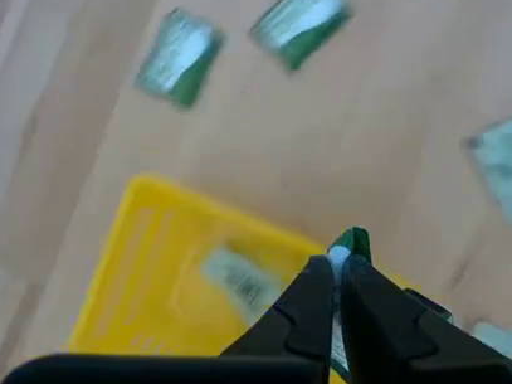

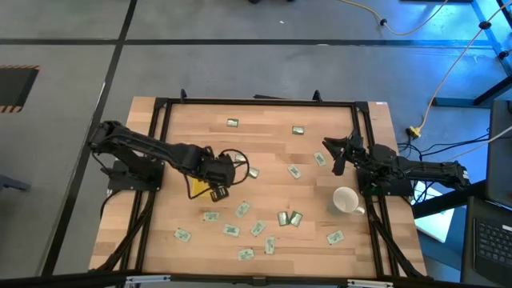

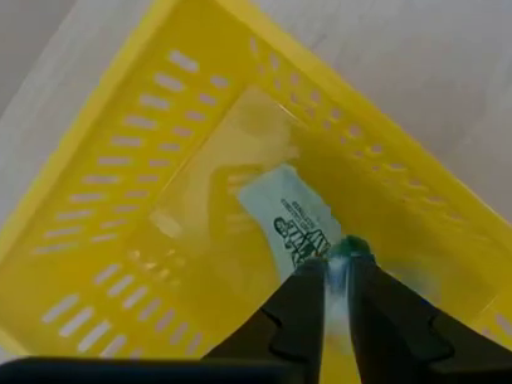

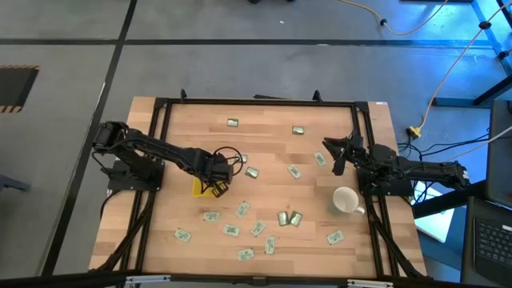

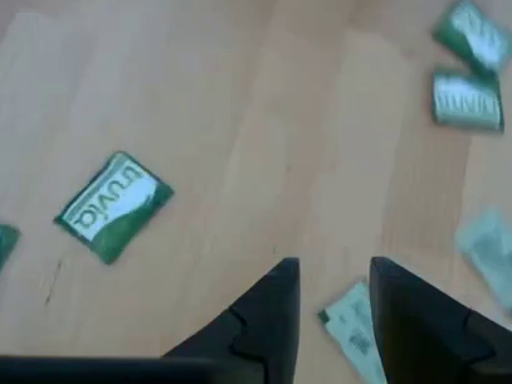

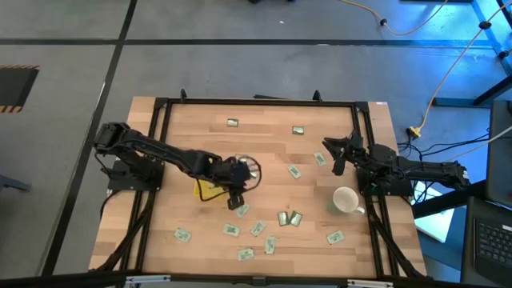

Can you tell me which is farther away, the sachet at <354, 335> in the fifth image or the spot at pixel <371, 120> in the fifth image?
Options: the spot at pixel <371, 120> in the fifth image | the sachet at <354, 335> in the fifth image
the spot at pixel <371, 120> in the fifth image
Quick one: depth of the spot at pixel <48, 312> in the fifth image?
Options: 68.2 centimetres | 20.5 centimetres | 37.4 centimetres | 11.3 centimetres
20.5 centimetres
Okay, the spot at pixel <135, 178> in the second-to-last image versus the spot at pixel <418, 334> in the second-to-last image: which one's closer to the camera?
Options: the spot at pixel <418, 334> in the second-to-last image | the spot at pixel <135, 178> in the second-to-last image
the spot at pixel <418, 334> in the second-to-last image
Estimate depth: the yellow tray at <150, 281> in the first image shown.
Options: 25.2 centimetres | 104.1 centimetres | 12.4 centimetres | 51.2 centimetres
25.2 centimetres
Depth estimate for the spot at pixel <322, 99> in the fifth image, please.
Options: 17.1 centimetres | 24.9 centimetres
24.9 centimetres
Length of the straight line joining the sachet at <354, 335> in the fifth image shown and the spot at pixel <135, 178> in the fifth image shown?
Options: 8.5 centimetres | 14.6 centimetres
14.6 centimetres
